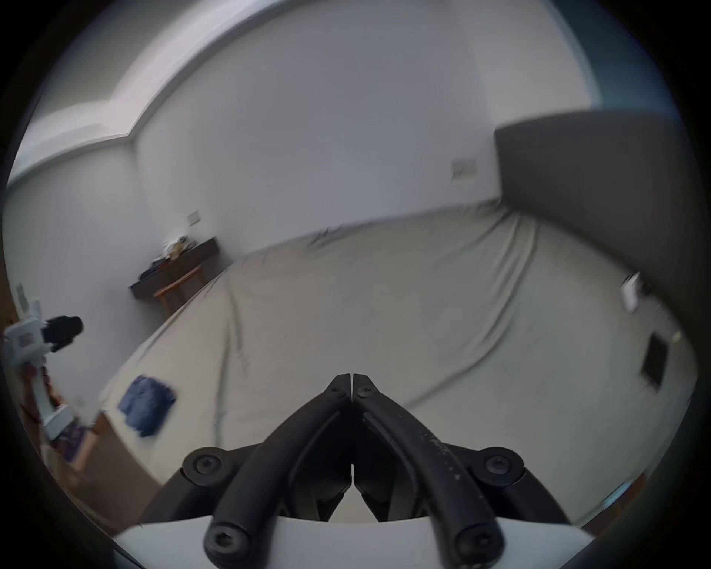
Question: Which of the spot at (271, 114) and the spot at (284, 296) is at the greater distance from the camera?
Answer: The spot at (271, 114)

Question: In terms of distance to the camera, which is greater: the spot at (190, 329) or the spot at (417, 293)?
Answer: The spot at (190, 329)

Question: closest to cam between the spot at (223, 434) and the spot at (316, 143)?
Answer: The spot at (223, 434)

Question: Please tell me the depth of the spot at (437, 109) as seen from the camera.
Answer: 94.2 cm

